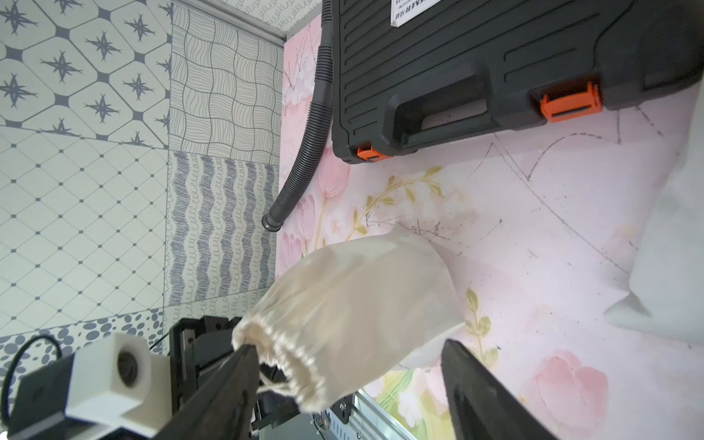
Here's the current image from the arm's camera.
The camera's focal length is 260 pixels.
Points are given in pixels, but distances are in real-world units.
From the point at [260, 202] to the point at [509, 204] it is 64.2 cm.
From the point at [205, 422] to the point at [504, 311] it is 31.9 cm.
From the point at [94, 173] to the point at [265, 157] it is 36.8 cm.
In camera coordinates, the point at [504, 311] has a depth of 29.8 cm.
Given the point at [205, 422] and the point at [549, 78], the farther one from the lens is the point at [549, 78].
